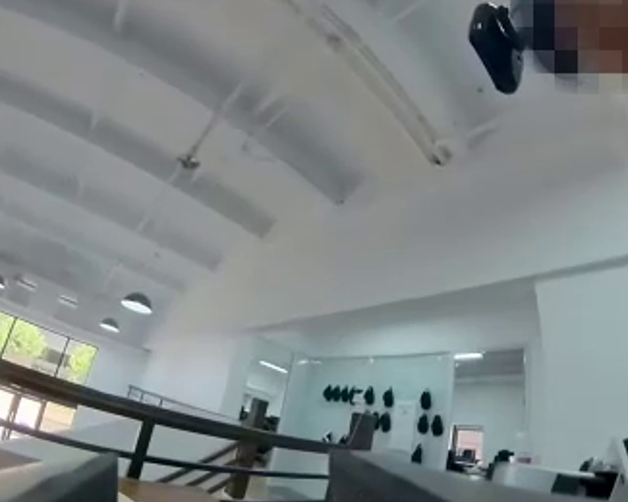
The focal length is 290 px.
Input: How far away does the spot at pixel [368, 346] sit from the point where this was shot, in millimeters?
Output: Measured from the camera, the spot at pixel [368, 346] is 4524 millimeters away.
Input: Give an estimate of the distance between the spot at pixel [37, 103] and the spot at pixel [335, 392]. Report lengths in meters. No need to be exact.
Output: The distance from the spot at pixel [37, 103] to the spot at pixel [335, 392] is 6.07 meters.
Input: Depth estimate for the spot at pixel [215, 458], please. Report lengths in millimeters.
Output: The distance from the camera to the spot at pixel [215, 458] is 2411 millimeters.
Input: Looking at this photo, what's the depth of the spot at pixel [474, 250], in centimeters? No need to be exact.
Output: In this image, the depth of the spot at pixel [474, 250] is roughly 227 centimeters.
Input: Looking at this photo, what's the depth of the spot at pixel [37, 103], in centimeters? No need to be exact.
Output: In this image, the depth of the spot at pixel [37, 103] is roughly 248 centimeters.
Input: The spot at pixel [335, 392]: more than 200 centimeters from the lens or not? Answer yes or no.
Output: Yes.
